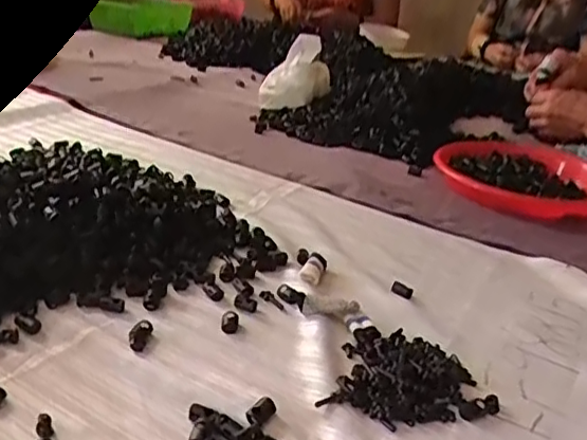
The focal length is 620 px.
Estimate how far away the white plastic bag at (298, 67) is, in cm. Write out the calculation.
Edges: (299, 34), (298, 107)
Real span: about 11.8 cm
Span in the image = sqrt((299 - 298)^2 + (107 - 34)^2) = 73 px
Depth = focal length * real span / span in the image = 620 * 11.8 / 73 = 100.2 cm
